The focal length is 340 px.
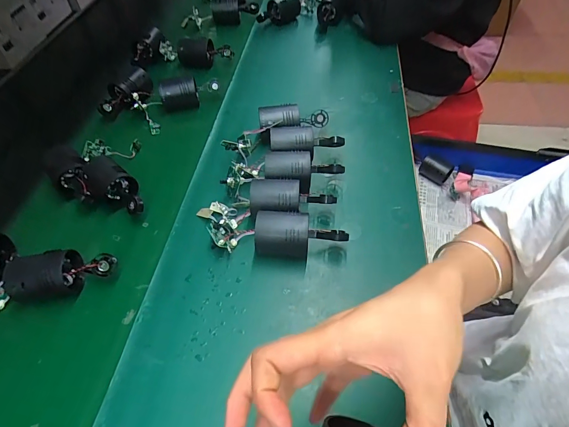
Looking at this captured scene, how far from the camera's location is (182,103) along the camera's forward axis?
672 millimetres

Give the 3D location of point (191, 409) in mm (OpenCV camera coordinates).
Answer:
(-93, 196, 343)

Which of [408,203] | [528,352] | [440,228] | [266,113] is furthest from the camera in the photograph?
[440,228]

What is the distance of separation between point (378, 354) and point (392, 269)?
0.877 feet

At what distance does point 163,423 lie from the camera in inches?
13.22

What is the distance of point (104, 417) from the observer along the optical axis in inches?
13.56

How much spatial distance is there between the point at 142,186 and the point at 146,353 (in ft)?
1.406

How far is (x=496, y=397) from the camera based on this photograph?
273mm

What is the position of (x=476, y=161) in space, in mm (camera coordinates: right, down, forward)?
(492, -135, 881)

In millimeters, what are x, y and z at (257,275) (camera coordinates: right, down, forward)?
(-35, 79, 436)

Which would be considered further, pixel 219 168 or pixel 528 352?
pixel 219 168

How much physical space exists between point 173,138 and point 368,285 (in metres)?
0.511

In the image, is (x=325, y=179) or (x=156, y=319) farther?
(x=325, y=179)

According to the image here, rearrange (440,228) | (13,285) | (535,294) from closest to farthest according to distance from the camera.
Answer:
1. (535,294)
2. (13,285)
3. (440,228)

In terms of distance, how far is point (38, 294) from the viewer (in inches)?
16.22

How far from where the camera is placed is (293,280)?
1.409ft

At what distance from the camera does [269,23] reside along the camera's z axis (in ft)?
2.799

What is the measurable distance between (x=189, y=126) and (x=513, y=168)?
795 mm

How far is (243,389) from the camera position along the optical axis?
8.10 inches

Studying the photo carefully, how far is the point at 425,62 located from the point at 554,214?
32.50 inches

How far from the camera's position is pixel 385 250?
1.483 ft

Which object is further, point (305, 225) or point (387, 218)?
point (387, 218)

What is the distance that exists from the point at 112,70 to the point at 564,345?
127.0cm
